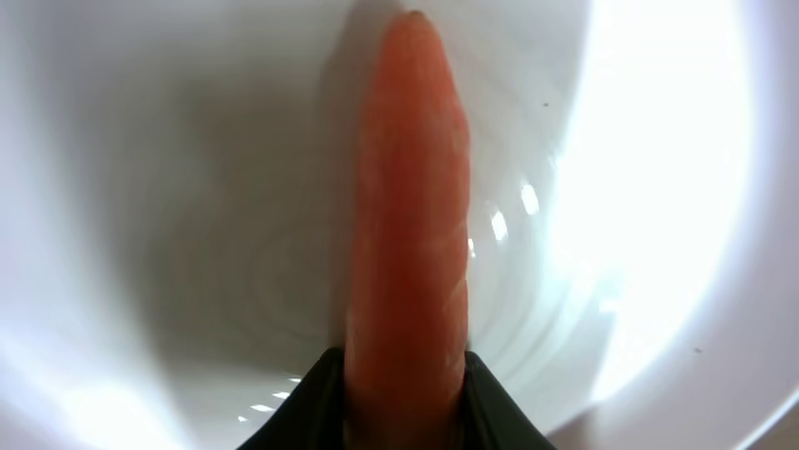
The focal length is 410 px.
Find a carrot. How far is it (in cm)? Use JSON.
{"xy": [406, 314], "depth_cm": 7.0}
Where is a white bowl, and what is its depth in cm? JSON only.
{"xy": [179, 110], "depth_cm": 6.6}
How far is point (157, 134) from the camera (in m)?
0.067
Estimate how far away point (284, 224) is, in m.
0.077
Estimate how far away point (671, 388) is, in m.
0.091
